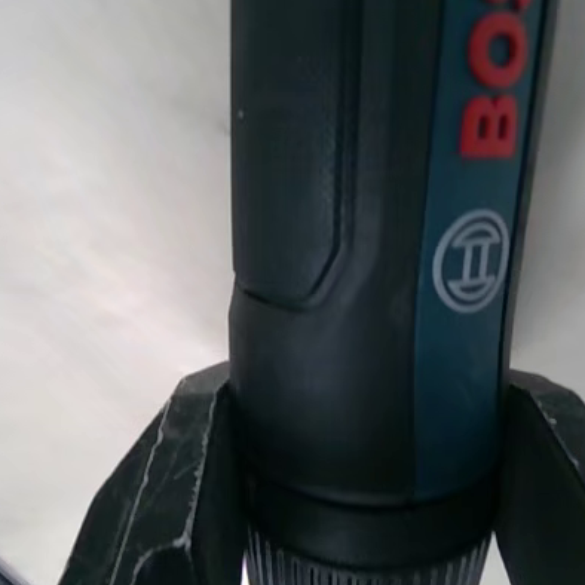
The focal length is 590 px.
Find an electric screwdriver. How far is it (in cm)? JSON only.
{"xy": [386, 79], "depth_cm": 5.5}
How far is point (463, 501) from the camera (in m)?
0.07
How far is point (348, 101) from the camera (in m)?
0.06
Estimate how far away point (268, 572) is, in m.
0.08
